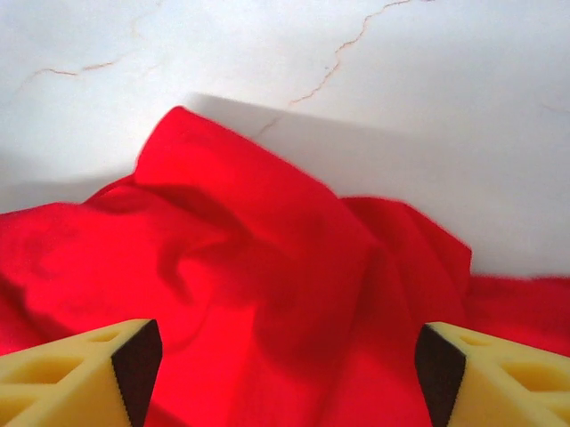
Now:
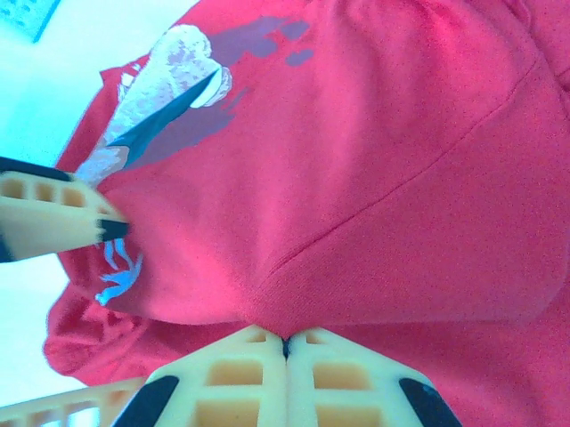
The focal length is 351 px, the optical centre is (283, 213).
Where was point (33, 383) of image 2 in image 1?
out of view
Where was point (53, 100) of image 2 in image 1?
out of view
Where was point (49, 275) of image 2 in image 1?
out of view
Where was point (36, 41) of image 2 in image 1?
out of view
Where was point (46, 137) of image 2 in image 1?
out of view
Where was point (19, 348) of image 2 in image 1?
out of view
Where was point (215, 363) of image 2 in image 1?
on the gripper
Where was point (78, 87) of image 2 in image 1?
out of view
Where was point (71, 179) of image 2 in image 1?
moved
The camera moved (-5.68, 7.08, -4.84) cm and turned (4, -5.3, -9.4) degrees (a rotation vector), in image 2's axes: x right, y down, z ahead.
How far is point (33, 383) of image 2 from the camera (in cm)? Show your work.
Same point in image 1: out of view, so can't triangulate
Estimated depth ≈ 29.1 cm
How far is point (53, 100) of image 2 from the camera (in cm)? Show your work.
Same point in image 1: out of view, so can't triangulate
Estimated depth ≈ 37.0 cm
